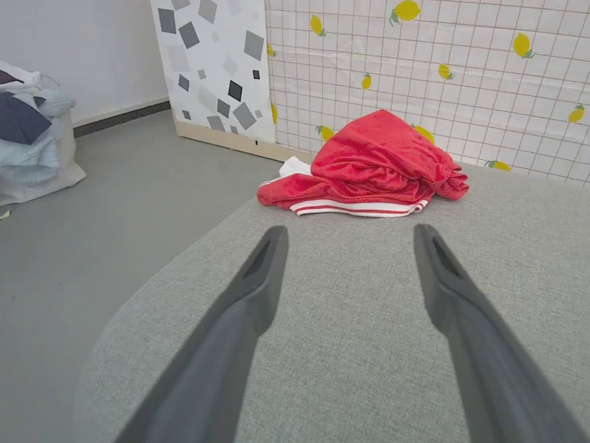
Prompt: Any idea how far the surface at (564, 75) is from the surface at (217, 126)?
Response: Approximately 48.3in.

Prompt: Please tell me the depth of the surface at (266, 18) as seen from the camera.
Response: The depth is 41.0in.

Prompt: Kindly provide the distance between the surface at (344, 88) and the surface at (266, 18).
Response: Around 13.7in, point to point.

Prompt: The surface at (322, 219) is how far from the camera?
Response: The camera is 14.5in from the surface at (322, 219).

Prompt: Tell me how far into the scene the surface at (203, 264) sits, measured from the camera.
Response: About 13.1in.

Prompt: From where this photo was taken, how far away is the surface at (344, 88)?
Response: 40.2in.

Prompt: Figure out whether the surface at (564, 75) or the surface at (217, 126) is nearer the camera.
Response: Pretty sure it's the surface at (564, 75).

